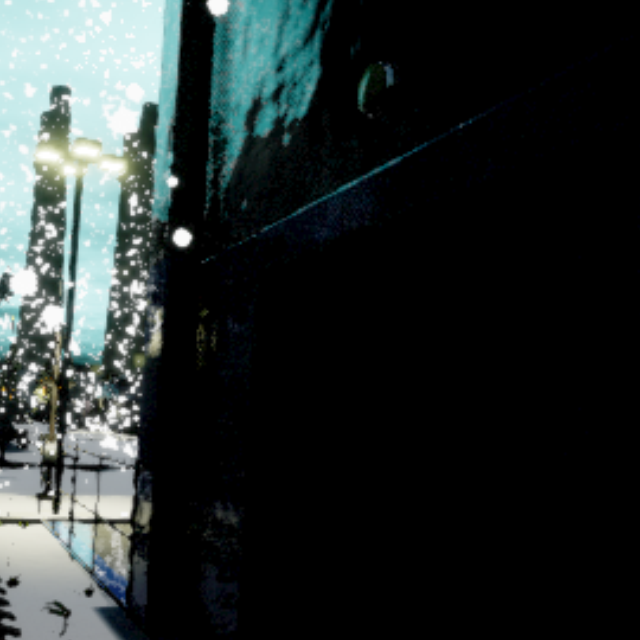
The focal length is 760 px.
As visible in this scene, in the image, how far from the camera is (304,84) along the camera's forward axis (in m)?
8.10

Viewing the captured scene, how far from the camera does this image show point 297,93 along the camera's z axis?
823 cm

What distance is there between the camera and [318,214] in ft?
24.6

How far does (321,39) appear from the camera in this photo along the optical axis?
25.8 ft

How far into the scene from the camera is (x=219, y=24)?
10812 mm

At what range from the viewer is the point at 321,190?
7516mm

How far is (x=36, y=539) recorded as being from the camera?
1601cm

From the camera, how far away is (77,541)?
1589cm
